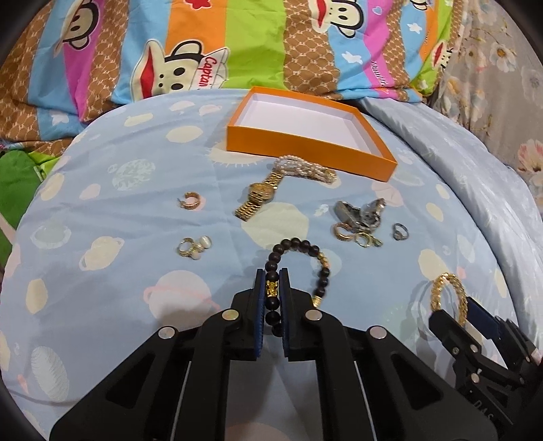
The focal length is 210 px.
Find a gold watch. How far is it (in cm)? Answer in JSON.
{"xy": [261, 192], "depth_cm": 18.1}
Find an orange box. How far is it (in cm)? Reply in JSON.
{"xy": [276, 123], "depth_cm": 29.1}
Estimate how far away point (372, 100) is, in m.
0.428
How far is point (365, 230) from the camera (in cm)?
17.2
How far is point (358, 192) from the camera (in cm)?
21.2
